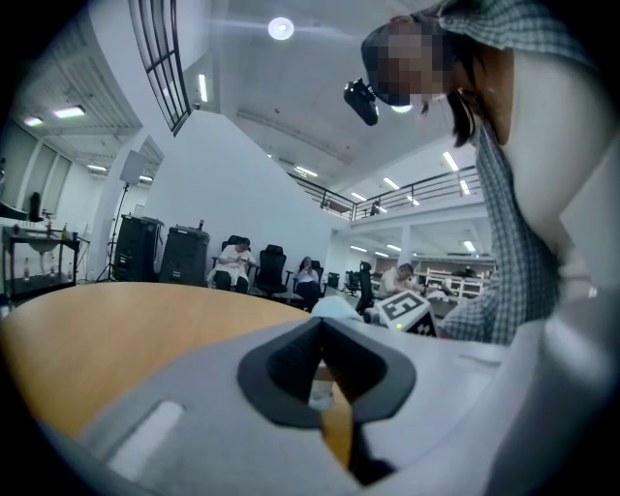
What's the straight distance from pixel (322, 199) over to pixel (245, 247)? Measure in centimetres. No need to be exact. Tell me briefly. Going straight from pixel (322, 199) to pixel (245, 247) covers 356 cm.
please estimate depth for pixel (209, 210)
Measure in centimetres. No need to be exact. Use a full sentence. In this image, the depth of pixel (209, 210) is roughly 208 cm.
depth of pixel (212, 280)
Measure in centimetres. No need to be exact. Tell me briefly. The depth of pixel (212, 280) is 173 cm.
Which object lies further away from the lens, pixel (277, 185) or pixel (434, 165)? Use a full sentence. In terms of distance to the camera, between pixel (277, 185) and pixel (434, 165) the larger belongs to pixel (434, 165).
closer one? pixel (245, 247) / pixel (385, 164)
Tell me briefly. Depth-wise, of pixel (245, 247) and pixel (385, 164), the nearer is pixel (245, 247).
